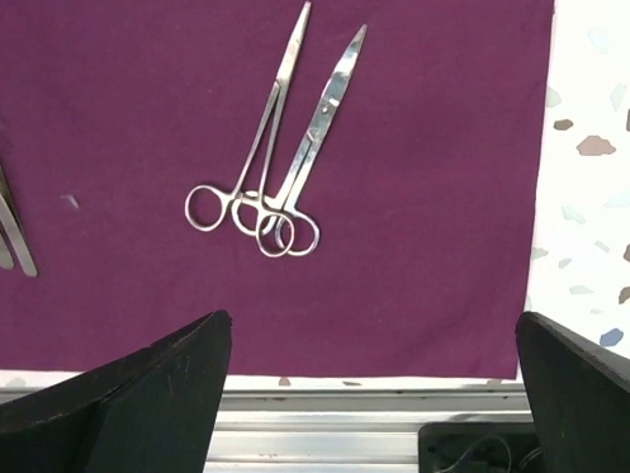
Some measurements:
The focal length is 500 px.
Q1. Report the depth value at the scissors at (279,212).
A) 0.297 meters
B) 0.420 meters
A1. A) 0.297 meters

Q2. What is the lateral distance, with direction, from the gripper tips to the scissors at (279,212)?
A) left by 0.057 meters
B) right by 0.057 meters
A2. A) left by 0.057 meters

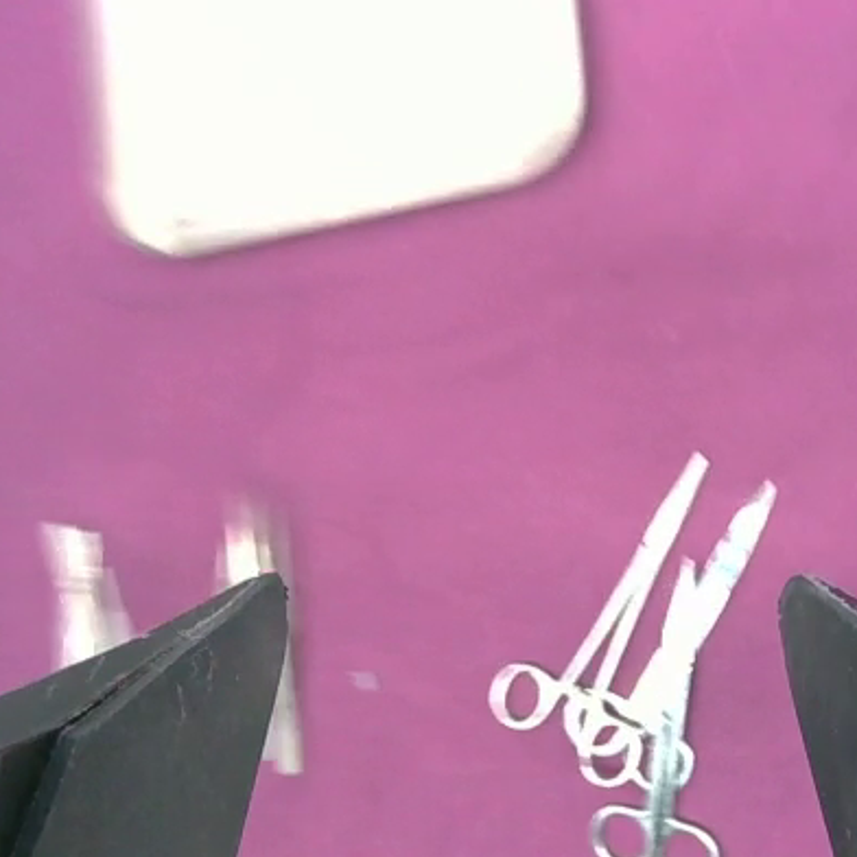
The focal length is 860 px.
Q3. Report the depth value at the scissors at (661,825).
A) 0.767 meters
B) 0.360 meters
A3. B) 0.360 meters

Q4. What is the lateral distance, with direction, from the gripper tips to the scissors at (661,825)?
A) left by 0.052 meters
B) right by 0.052 meters
A4. B) right by 0.052 meters

